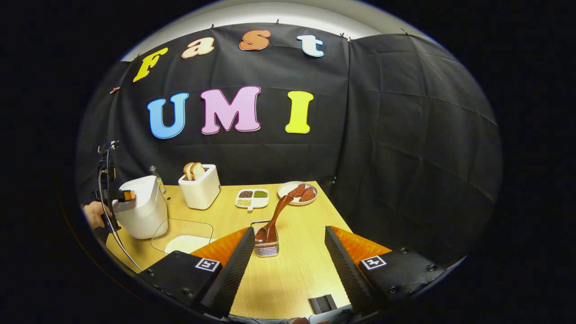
Based on this photo, what's the distance between the point at [326, 258] and the dark brown wooden spoon seen at [273, 220] in inches? A rough figure will do.
8
What depth would a depth sensor at the camera report for the dark brown wooden spoon seen at [273, 220] in inches? A rough figure will do.
15
What is the distance between the camera and the point at [249, 156] in inches? A rough figure will do.
33
Estimate depth: the point at [326, 258]. Measure in inches. A rough figure will do.
13
How far into the scene is the point at [365, 93], counting from the camera in inches? A rough figure will do.
28
quick check: the point at [352, 204] or the point at [366, 257] closer to cam?
point at [366, 257]
The point at [311, 199] is it farther from camera than the point at [358, 193]?
no
